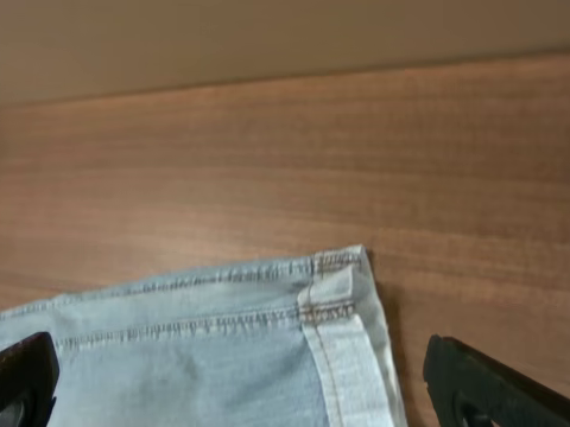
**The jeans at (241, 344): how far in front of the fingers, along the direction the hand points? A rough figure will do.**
~5 inches

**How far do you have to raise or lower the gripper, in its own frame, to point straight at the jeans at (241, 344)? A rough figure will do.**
down by 5 inches

